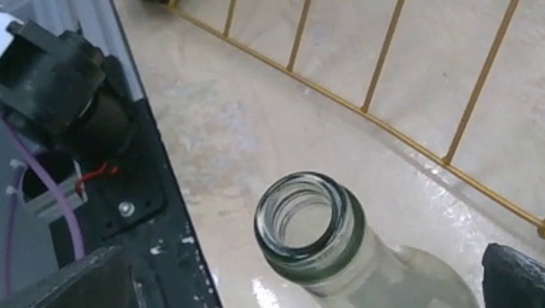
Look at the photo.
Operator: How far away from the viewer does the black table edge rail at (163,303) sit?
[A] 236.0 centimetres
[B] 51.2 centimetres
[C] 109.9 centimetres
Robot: B
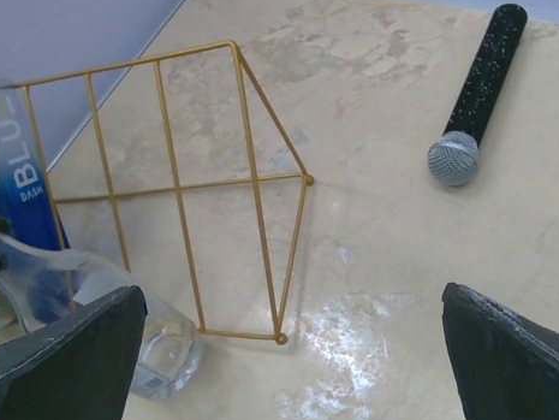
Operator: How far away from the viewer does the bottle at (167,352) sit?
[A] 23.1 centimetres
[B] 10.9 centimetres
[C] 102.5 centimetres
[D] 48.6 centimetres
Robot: D
